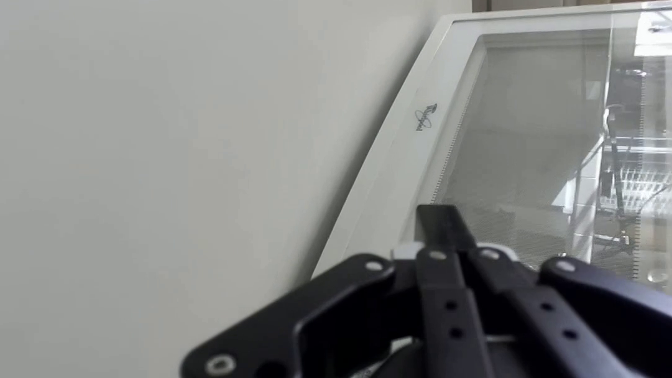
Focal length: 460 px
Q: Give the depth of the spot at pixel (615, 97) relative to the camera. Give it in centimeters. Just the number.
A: 40.9
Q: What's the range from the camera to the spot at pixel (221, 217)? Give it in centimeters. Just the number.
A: 28.6
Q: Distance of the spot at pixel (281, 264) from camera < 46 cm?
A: Yes
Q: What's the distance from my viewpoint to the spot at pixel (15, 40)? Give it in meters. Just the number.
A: 0.172
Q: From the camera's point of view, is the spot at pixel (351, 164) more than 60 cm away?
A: No
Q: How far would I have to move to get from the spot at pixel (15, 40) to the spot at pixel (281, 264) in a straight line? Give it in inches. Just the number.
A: 8.7
